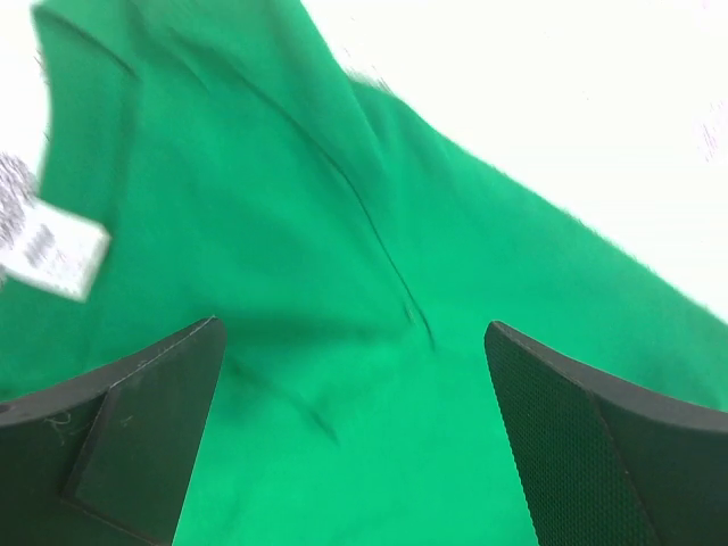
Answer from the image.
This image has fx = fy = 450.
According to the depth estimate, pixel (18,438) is 6.1 centimeters from the camera.
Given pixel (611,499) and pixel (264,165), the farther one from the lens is pixel (264,165).
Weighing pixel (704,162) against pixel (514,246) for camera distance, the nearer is pixel (514,246).
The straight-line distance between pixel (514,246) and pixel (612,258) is 8.9 centimeters.
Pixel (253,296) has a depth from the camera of 21.8 centimeters.
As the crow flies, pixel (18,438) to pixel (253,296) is 15.8 centimeters.
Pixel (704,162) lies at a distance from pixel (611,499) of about 34.0 centimeters.
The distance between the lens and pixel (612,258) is 30.5 centimeters.
